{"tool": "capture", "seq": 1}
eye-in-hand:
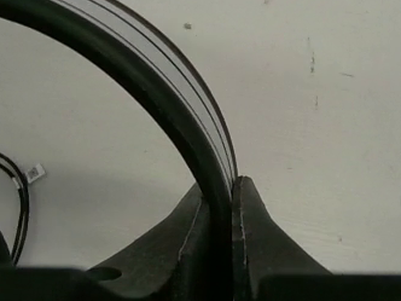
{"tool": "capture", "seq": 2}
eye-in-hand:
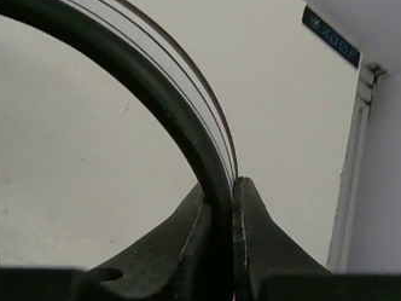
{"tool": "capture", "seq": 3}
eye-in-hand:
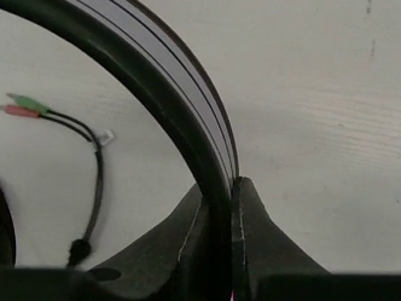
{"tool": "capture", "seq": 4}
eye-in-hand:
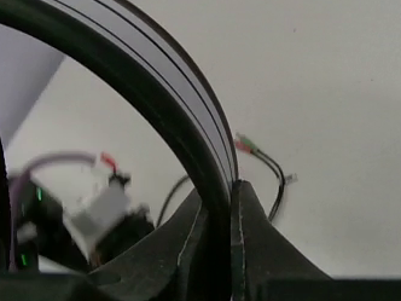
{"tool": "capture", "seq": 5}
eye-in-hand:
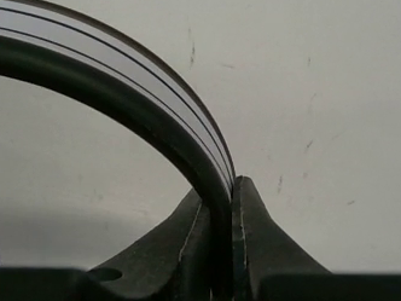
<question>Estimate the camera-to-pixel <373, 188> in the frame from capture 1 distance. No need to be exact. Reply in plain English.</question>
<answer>38 cm from the camera.</answer>
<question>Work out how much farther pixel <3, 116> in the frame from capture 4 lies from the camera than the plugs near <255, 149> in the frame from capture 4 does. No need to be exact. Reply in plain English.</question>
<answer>Estimated 37 cm.</answer>
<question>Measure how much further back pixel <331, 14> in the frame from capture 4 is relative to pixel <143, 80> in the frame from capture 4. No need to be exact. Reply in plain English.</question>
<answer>Pixel <331, 14> in the frame from capture 4 sits 52 cm further back.</answer>
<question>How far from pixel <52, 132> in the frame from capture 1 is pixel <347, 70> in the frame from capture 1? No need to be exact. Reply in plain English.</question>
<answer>25 cm</answer>
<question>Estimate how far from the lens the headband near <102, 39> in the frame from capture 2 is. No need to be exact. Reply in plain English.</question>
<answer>That's 10 cm.</answer>
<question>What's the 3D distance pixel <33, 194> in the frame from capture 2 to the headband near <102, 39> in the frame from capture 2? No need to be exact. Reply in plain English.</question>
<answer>Roughly 29 cm in a straight line.</answer>
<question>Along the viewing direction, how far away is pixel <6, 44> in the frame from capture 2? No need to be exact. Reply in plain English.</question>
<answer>That's 38 cm.</answer>
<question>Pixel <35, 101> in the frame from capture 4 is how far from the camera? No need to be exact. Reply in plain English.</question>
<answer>Its depth is about 101 cm.</answer>
